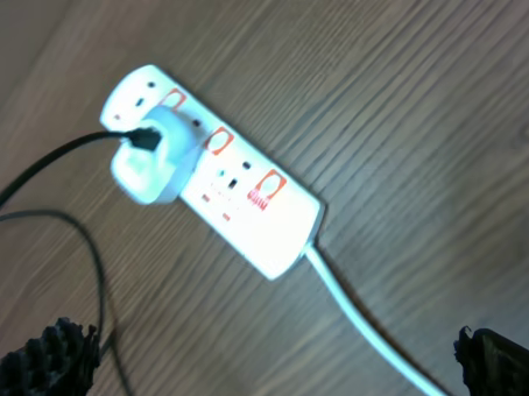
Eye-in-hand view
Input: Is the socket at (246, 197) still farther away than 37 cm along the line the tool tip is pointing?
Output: no
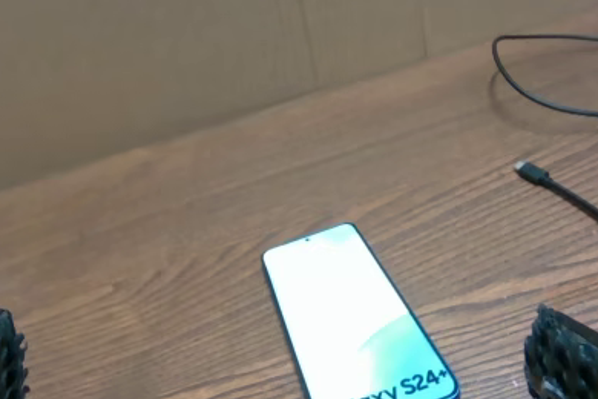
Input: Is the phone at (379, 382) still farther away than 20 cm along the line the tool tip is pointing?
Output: no
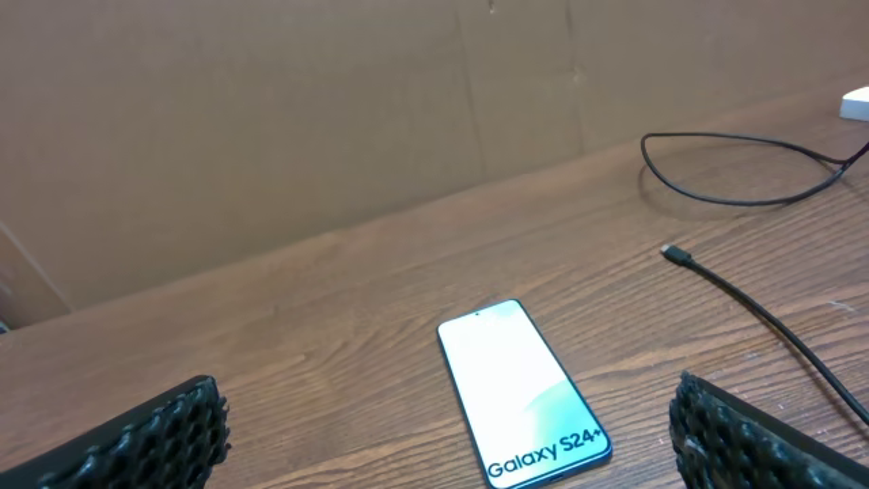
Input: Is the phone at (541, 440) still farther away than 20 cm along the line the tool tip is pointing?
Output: no
